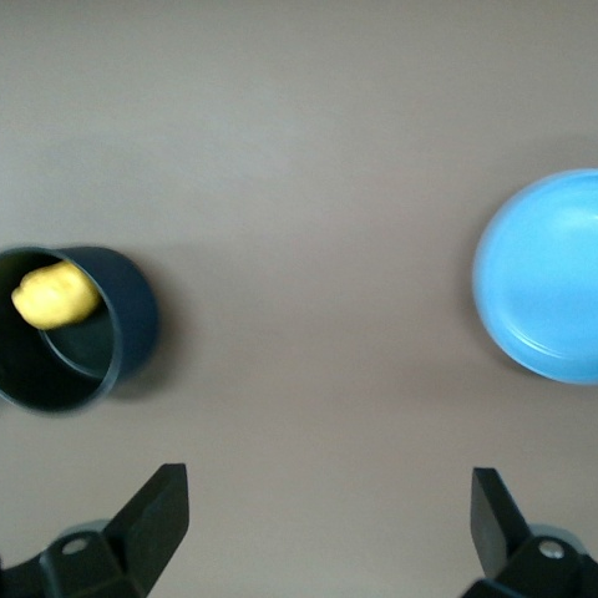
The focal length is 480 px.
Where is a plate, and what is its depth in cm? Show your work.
Pixel: (591, 267)
Edges: (590, 170), (590, 383)
Span in pixels = 383 - 170 = 213 px
Real span ~ 20.0 cm
Distance = focal length * real span / span in pixels = 480 * 20.0 / 213 = 45.1 cm
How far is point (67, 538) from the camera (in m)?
0.106
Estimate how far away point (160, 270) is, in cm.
52.9
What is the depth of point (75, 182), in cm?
52.4
